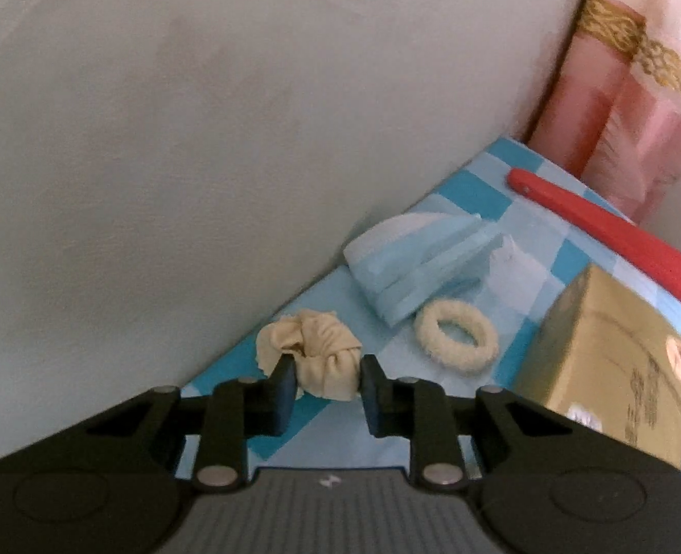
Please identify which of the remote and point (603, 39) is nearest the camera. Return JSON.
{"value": null}
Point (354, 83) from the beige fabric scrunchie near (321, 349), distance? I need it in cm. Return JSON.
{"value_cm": 10.6}
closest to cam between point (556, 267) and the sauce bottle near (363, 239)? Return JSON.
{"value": null}
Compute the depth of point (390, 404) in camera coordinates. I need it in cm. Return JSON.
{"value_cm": 10.2}
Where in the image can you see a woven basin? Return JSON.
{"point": null}
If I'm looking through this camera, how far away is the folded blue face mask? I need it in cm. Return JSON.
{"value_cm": 20.7}
